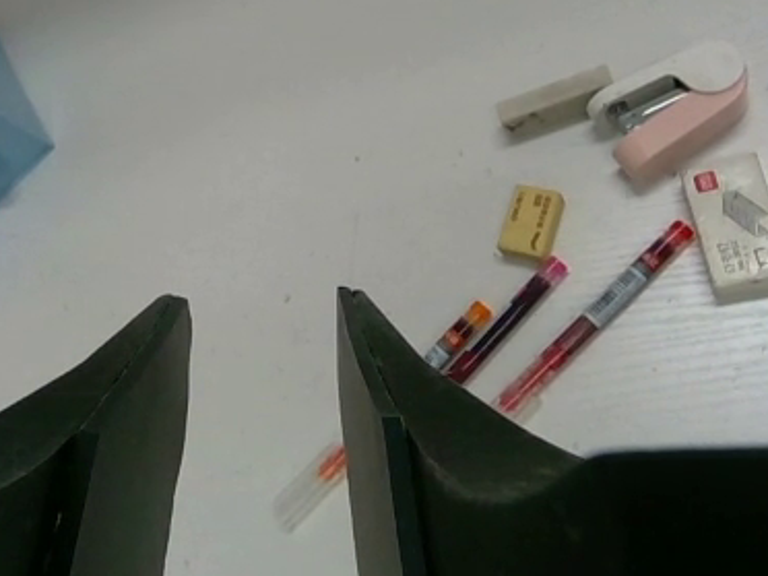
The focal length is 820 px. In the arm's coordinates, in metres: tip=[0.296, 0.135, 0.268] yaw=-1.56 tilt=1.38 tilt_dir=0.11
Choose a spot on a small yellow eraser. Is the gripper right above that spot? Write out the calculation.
Small yellow eraser: pixel (529, 221)
Where the gripper would land: (565, 487)
Offset right in the picture ~ 0.006 m (measured in the arm's xy plane; from this camera angle, the point appears left of the landing spot)
Offset up in the picture ~ 0.115 m
Picture right, in the arm's axes = (cos(yaw), sin(yaw)) = (cos(-1.56), sin(-1.56)) = (0.011, -1.000)
Picture up, in the arm's axes = (-sin(yaw), cos(yaw)) = (1.000, 0.011)
Move = offset right * picture right + offset up * picture up = 0.006 * (0.011, -1.000) + 0.115 * (1.000, 0.011) = (0.115, -0.005) m
New position = tip + move = (0.296, 0.135) + (0.115, -0.005) = (0.411, 0.130) m
Length of the move = sqrt(0.115**2 + (-0.005)**2) = 0.115 m
Lined up (within 0.02 m)? 0.115 >= 0.02, so no
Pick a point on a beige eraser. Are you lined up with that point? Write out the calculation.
Beige eraser: pixel (556, 98)
Where the gripper would land: (565, 487)
Offset right in the picture ~ 0.030 m
Offset up in the picture ~ 0.170 m
Picture right, in the arm's axes = (cos(yaw), sin(yaw)) = (cos(-1.56), sin(-1.56)) = (0.011, -1.000)
Picture up, in the arm's axes = (-sin(yaw), cos(yaw)) = (1.000, 0.011)
Move = offset right * picture right + offset up * picture up = 0.030 * (0.011, -1.000) + 0.170 * (1.000, 0.011) = (0.170, -0.028) m
New position = tip + move = (0.296, 0.135) + (0.170, -0.028) = (0.466, 0.107) m
Length of the move = sqrt(0.170**2 + (-0.028)**2) = 0.172 m
Lined up (within 0.02 m)? 0.172 >= 0.02, so no
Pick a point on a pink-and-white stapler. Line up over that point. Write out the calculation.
Pink-and-white stapler: pixel (669, 102)
Where the gripper would land: (565, 487)
Offset right in the picture ~ 0.077 m
Offset up in the picture ~ 0.151 m
Picture right, in the arm's axes = (cos(yaw), sin(yaw)) = (cos(-1.56), sin(-1.56)) = (0.011, -1.000)
Picture up, in the arm's axes = (-sin(yaw), cos(yaw)) = (1.000, 0.011)
Move = offset right * picture right + offset up * picture up = 0.077 * (0.011, -1.000) + 0.151 * (1.000, 0.011) = (0.152, -0.075) m
New position = tip + move = (0.296, 0.135) + (0.152, -0.075) = (0.448, 0.060) m
Length of the move = sqrt(0.152**2 + (-0.075)**2) = 0.169 m
Lined up to begin with (within 0.02 m)? 0.169 >= 0.02, so no
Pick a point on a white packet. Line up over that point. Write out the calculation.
White packet: pixel (740, 230)
Where the gripper would land: (565, 487)
Offset right in the picture ~ 0.089 m
Offset up in the picture ~ 0.090 m
Picture right, in the arm's axes = (cos(yaw), sin(yaw)) = (cos(-1.56), sin(-1.56)) = (0.011, -1.000)
Picture up, in the arm's axes = (-sin(yaw), cos(yaw)) = (1.000, 0.011)
Move = offset right * picture right + offset up * picture up = 0.089 * (0.011, -1.000) + 0.090 * (1.000, 0.011) = (0.091, -0.088) m
New position = tip + move = (0.296, 0.135) + (0.091, -0.088) = (0.387, 0.047) m
Length of the move = sqrt(0.091**2 + (-0.088)**2) = 0.127 m
Lined up to begin with (within 0.02 m)? 0.127 >= 0.02, so no
